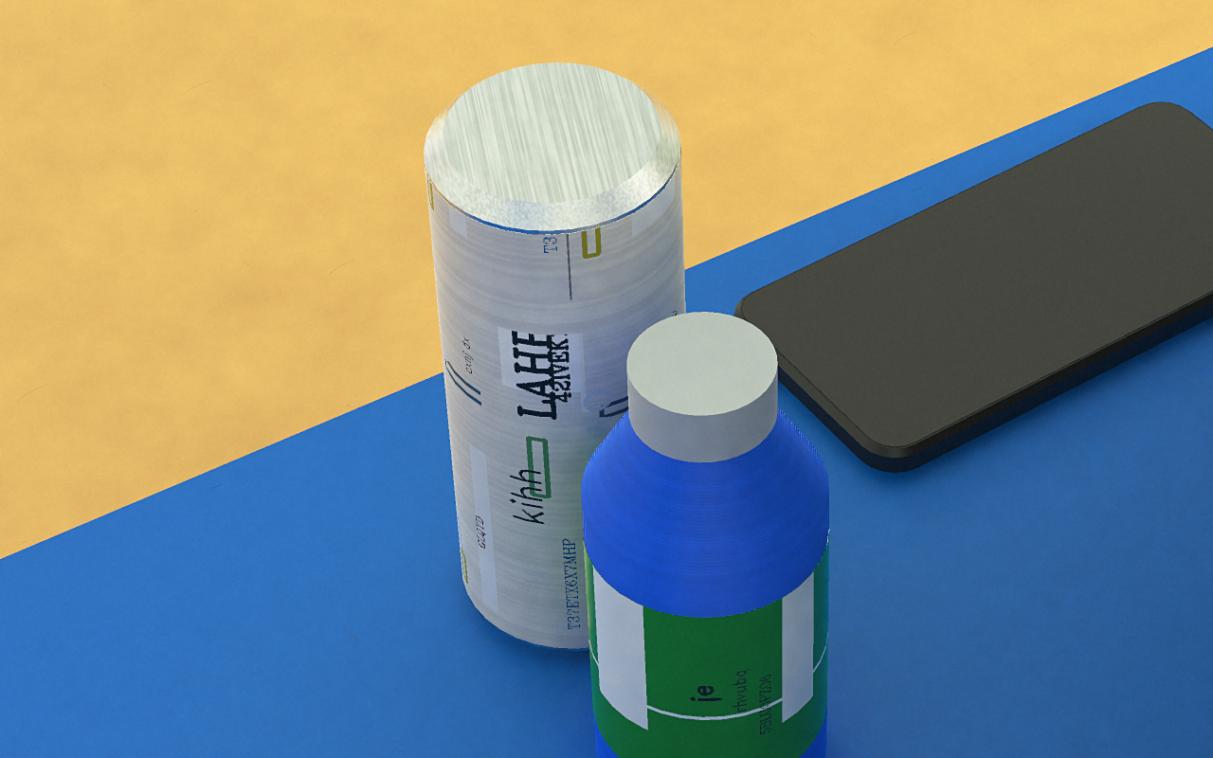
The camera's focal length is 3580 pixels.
Depth-wise, of the phone at <1002, 291> and the can at <545, 315>, the nearer is the can.
Seen from the camera, the bottle at <707, 555> lies at a depth of 715 mm.
In this image, the depth of the surface at <366, 340> is roughly 1809 mm.
The camera is separated from the surface at <1155, 212> by 900 mm.
The surface at <76, 484> sits 1742 mm from the camera.
The z-distance from the camera to the surface at <810, 406> is 861 mm.
Relative to the camera, the surface at <1061, 740> sits at a depth of 787 mm.
The distance separating the bottle at <707, 555> and the can at <545, 315> is roughly 62 mm.
